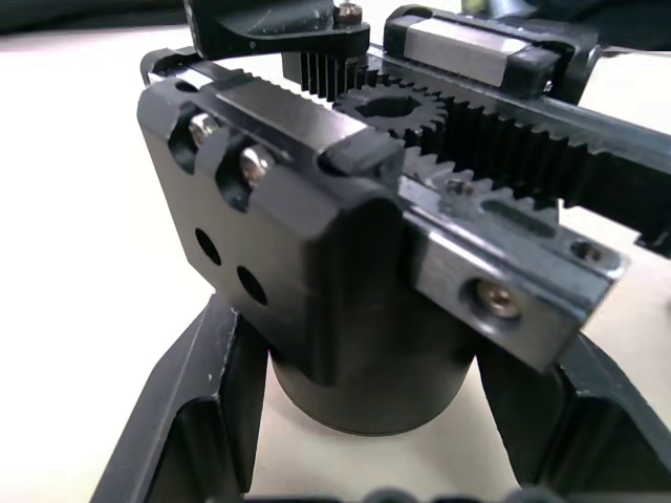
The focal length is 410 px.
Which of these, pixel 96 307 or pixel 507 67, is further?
pixel 96 307

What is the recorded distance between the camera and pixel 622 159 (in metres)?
0.05

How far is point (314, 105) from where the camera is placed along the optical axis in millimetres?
57

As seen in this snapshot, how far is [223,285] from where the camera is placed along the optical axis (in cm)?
6.6

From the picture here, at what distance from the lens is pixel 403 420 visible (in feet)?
0.29

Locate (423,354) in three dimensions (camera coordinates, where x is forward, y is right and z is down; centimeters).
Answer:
(7.0, 1.5, 1.8)

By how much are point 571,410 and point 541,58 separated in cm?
5.3

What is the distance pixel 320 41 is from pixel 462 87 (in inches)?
0.97

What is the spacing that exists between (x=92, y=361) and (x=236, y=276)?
0.236 ft

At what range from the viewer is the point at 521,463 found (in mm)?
72

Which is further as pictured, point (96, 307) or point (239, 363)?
point (96, 307)

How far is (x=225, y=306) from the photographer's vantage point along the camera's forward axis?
0.238 ft

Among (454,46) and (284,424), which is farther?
(284,424)

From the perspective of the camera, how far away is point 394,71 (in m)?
0.07

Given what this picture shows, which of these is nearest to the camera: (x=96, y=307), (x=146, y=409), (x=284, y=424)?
(x=146, y=409)

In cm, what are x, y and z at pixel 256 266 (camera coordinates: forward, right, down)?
(5.5, -1.0, 0.2)

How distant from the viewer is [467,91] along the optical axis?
0.213 feet

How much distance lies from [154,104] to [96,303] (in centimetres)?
8.5

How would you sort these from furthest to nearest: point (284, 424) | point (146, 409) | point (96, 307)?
1. point (96, 307)
2. point (284, 424)
3. point (146, 409)

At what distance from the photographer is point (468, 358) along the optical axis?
8.3 centimetres

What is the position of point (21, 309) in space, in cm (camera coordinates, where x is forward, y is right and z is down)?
(12.0, -9.0, 1.7)
